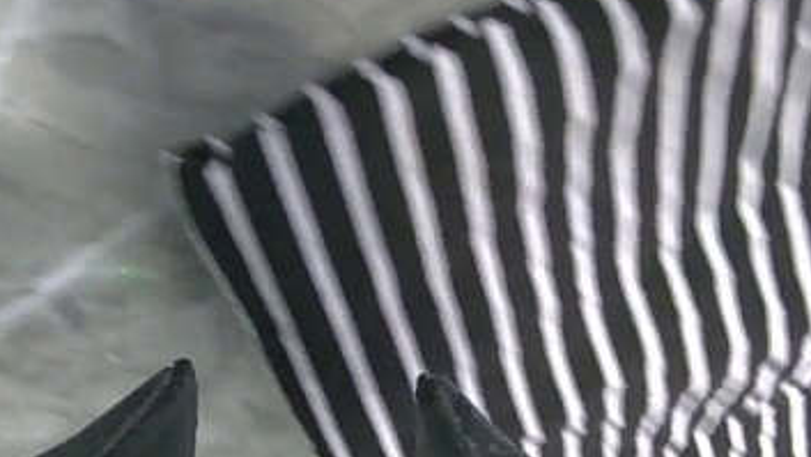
(1) Is the striped cloth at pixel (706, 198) within 4.6 centimetres of the gripper's line of approach? Return a boolean.
Solution: false
(2) What forward advance puts the fingertips level with the striped cloth in centimetres?
Solution: 6 centimetres
